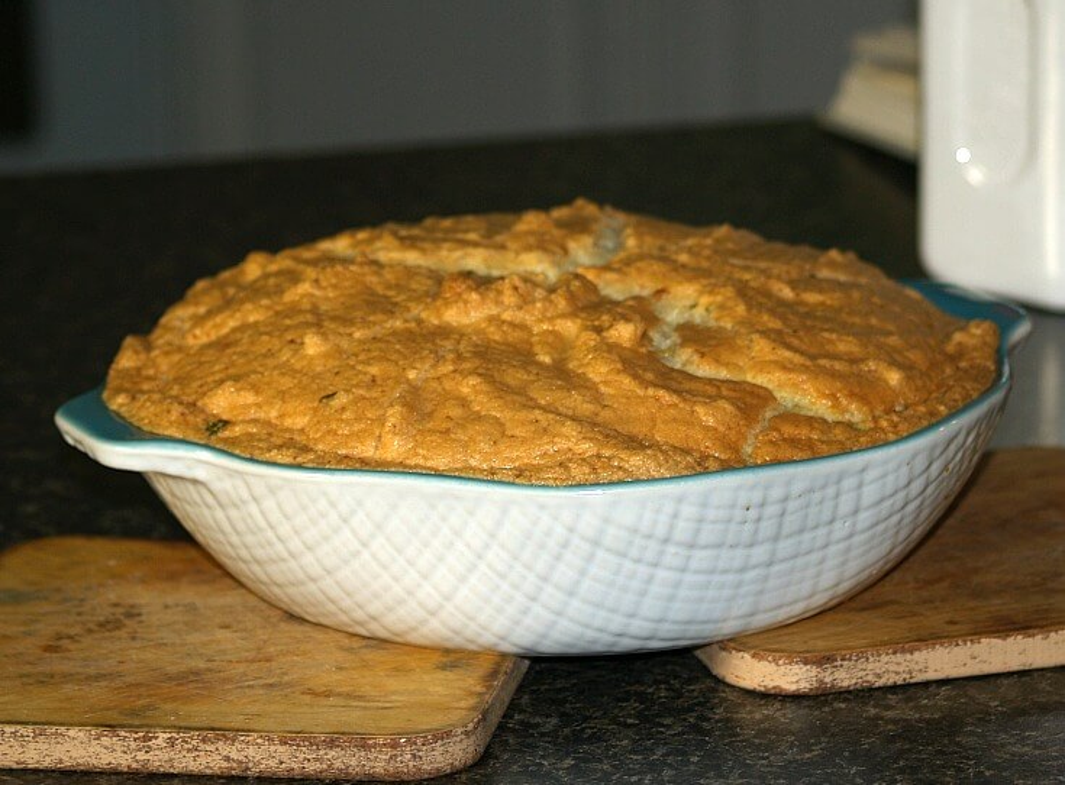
> The spot at 55,378 is further than the golden brown crust at 546,352 by how much? No need to be exact. Tell me briefly.
Around 14 inches deeper.
> Tell me if the spot at 802,622 is nearer to the camera than 14 inches.
No.
> Work out how far the white ceramic baking dish is from the camera's viewpoint. No need to be exact. Answer in a sentence.
I'd estimate 28 inches.
> Estimate how far from the lens the dish handle at 978,309 is. No need to be exact. Tell me briefly.
34 inches or so.
> Where along the depth axis is the spot at 620,333, counting from the camera? No need to be exact. Answer in a sentence.
It's 30 inches away.
